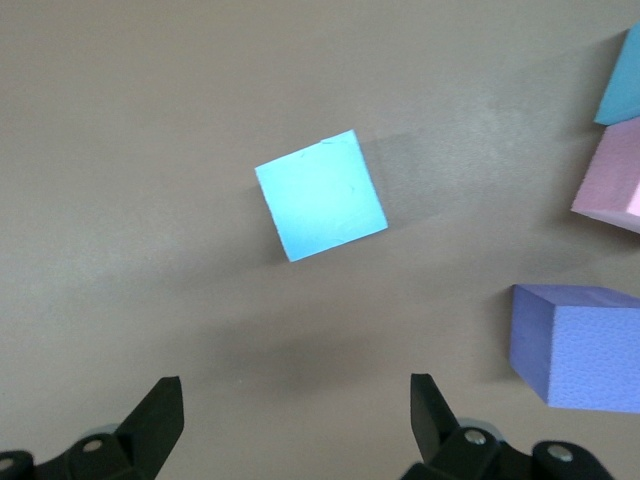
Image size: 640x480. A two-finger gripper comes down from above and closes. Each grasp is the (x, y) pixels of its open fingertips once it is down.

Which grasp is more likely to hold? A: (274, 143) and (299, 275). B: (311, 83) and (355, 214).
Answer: A

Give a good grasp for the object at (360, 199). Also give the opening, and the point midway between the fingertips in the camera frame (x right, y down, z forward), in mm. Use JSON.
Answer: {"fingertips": [[267, 220], [385, 175]], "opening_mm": 83, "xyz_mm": [2, -28, 253]}

